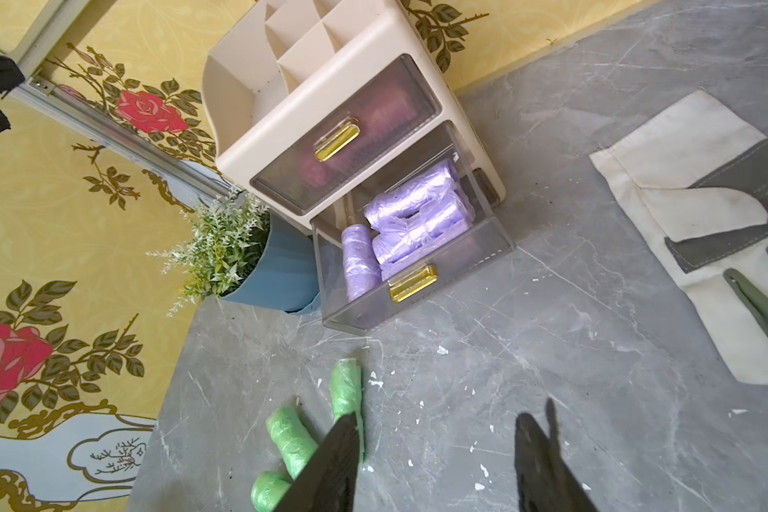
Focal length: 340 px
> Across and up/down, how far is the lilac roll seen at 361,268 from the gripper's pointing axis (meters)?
0.071 m left and 0.098 m down
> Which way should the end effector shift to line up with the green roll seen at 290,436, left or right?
left
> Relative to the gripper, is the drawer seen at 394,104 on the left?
yes
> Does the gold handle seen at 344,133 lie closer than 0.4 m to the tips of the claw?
yes
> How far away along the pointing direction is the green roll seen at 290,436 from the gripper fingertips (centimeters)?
21.2 cm
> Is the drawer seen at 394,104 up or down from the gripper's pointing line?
up
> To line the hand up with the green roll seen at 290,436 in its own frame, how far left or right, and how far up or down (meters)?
0.173 m left and 0.309 m down
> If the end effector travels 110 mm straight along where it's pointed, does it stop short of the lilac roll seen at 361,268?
yes
